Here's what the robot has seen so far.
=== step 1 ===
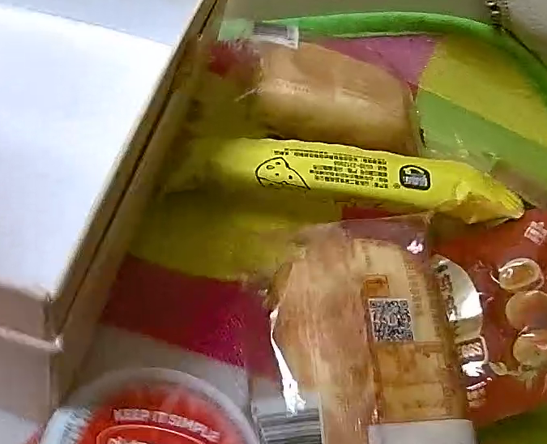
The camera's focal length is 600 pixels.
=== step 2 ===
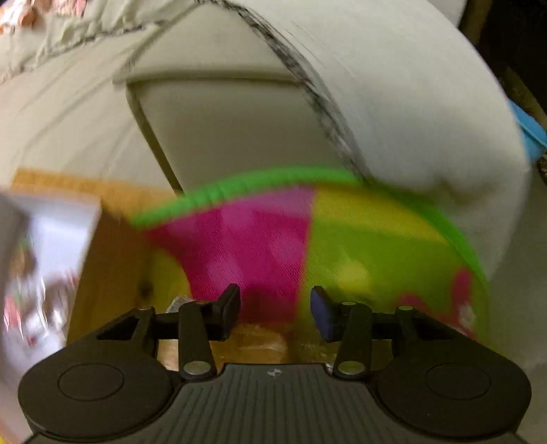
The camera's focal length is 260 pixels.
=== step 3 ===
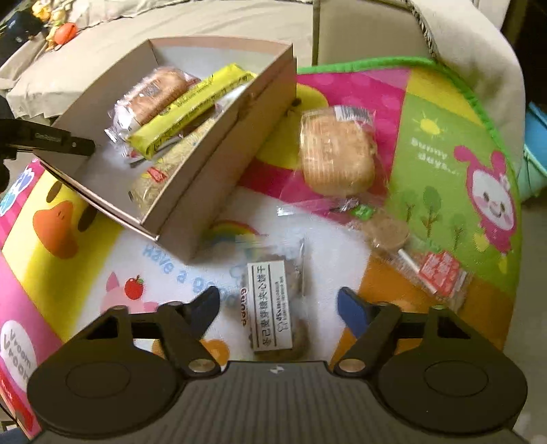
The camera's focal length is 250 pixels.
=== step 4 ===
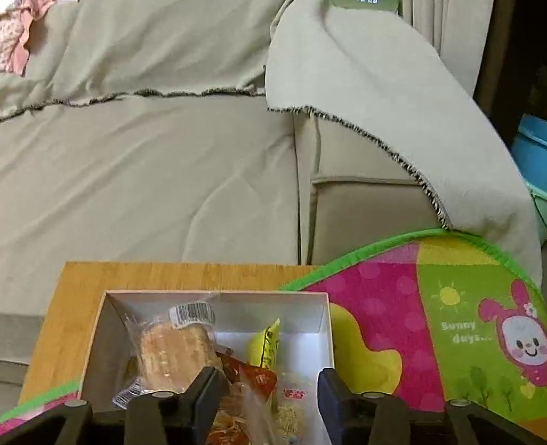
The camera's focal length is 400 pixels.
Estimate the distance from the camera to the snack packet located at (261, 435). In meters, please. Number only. 0.264
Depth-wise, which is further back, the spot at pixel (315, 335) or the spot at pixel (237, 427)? spot at pixel (315, 335)
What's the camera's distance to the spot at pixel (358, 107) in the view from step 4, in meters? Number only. 0.412
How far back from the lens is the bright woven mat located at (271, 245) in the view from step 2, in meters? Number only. 0.174
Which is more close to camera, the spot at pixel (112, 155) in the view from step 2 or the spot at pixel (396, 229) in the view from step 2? spot at pixel (396, 229) in the view from step 2
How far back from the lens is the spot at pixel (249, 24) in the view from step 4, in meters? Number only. 0.763
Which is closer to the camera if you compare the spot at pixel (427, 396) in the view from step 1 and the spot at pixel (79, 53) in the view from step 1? spot at pixel (427, 396) in the view from step 1
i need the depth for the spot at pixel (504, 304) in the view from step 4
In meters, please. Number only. 0.375
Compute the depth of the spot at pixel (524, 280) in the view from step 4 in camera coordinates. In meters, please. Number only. 0.397
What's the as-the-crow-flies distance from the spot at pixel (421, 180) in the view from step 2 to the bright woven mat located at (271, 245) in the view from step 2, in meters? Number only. 0.104
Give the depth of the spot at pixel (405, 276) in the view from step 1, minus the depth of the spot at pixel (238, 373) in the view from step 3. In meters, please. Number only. 0.139
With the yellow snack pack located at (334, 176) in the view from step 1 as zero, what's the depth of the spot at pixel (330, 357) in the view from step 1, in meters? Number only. -0.058
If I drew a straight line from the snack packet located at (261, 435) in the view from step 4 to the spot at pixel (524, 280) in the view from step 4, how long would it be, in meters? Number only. 0.349
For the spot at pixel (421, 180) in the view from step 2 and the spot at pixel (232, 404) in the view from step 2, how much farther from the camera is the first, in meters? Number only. 0.075
